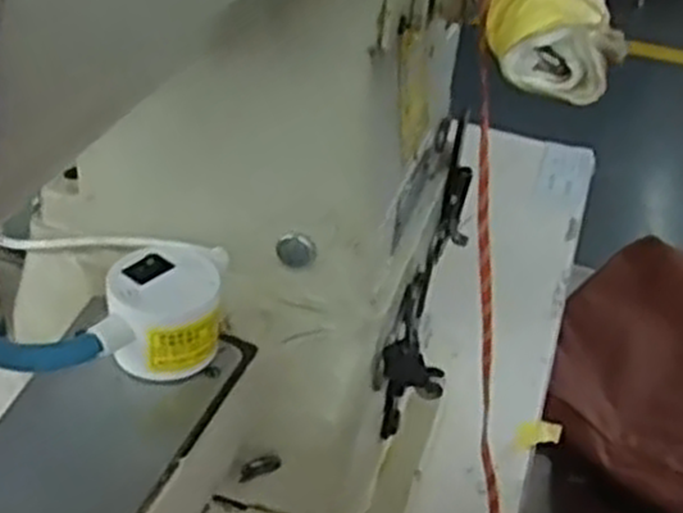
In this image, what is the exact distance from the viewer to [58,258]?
374 mm

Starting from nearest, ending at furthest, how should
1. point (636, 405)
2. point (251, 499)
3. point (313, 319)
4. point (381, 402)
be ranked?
point (313, 319) < point (251, 499) < point (381, 402) < point (636, 405)

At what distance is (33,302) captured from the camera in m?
0.38

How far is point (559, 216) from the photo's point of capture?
27.70 inches

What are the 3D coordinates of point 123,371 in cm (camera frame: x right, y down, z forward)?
(-7.3, 3.9, 32.1)

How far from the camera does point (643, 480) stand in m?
0.65

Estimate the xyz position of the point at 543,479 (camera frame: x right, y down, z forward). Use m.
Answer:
(0.166, 0.182, 0.759)

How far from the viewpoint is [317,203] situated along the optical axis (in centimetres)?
33.6

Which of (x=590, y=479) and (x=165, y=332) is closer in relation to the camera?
(x=165, y=332)

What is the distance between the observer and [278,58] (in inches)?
12.02

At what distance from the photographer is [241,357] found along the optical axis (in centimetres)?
33.4

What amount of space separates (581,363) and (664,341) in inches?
4.10

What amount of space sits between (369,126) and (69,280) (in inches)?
5.48

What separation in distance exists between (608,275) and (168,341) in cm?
60.0

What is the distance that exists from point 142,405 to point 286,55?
0.12 meters

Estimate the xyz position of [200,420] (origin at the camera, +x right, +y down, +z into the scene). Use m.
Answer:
(-0.046, 0.053, 0.309)

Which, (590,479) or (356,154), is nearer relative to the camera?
(356,154)

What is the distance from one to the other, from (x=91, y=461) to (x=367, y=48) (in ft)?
0.50

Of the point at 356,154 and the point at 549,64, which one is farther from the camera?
the point at 356,154

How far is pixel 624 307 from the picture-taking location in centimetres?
80.6

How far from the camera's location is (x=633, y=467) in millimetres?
662

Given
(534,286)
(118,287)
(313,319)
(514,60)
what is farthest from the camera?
(534,286)

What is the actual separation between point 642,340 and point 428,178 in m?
0.43
